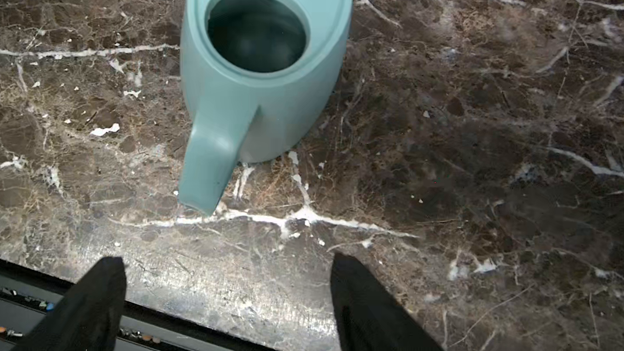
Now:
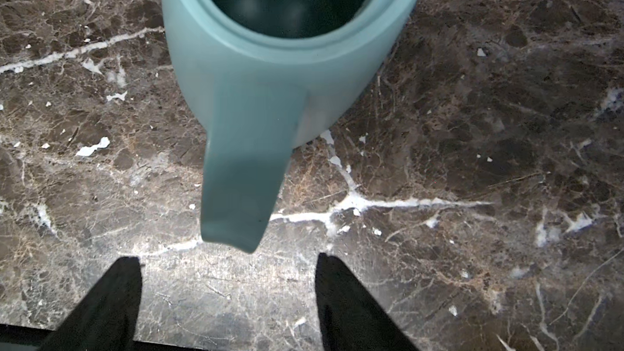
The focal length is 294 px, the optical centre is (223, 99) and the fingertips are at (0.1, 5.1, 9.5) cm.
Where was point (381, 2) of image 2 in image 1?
[306, 57]
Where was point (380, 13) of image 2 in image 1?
[305, 64]
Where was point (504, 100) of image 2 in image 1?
[439, 156]
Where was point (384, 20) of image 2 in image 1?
[307, 68]
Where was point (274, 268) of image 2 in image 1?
[233, 256]
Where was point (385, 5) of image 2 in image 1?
[309, 60]
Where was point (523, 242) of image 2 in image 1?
[438, 274]
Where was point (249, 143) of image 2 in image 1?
[213, 135]
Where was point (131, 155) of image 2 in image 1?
[135, 141]
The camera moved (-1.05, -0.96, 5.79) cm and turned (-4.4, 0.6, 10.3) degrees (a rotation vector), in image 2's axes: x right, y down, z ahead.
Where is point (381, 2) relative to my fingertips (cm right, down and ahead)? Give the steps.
Match in image 1: (306, 57)
Lens distortion: small
Corrected for the turn = (306, 57) rotated by (4.4, -0.6, -10.3) degrees = (293, 20)
Parallax in x = 293 - 381 = -88 px
Pixels from centre = 293 - 223 = 70 px
Depth = (focal length * move right - pixels from centre * move ahead) / parallax = (294 * (-1.05) - 70 * 5.79) / (-88) = (-308.7 - 405.3) / (-88) = -714 / (-88) = 8.1 cm
Right of the camera ~ 4.4 cm
Down from the camera ~ -2.5 cm
From the fingertips = (right, down, depth) - fingertips = (4.4, -2.5, 8.1) - (0.1, 5.1, 9.5) = (4.3, -7.6, -1.4) cm
Between the fingers? no
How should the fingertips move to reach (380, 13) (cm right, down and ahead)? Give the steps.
Match in image 1: (305, 64)
Lens distortion: small
Corrected for the turn = (305, 64) rotated by (4.4, -0.6, -10.3) degrees = (293, 27)
Parallax in x = 293 - 380 = -87 px
Pixels from centre = 293 - 223 = 70 px
Depth = (focal length * move right - pixels from centre * move ahead) / parallax = (294 * (-1.05) - 70 * 5.79) / (-87) = (-308.7 - 405.3) / (-87) = -714 / (-87) = 8.2 cm
Right of the camera ~ 4.4 cm
Down from the camera ~ -2.2 cm
From the fingertips = (right, down, depth) - fingertips = (4.4, -2.2, 8.2) - (0.1, 5.1, 9.5) = (4.3, -7.3, -1.3) cm
Between the fingers? no
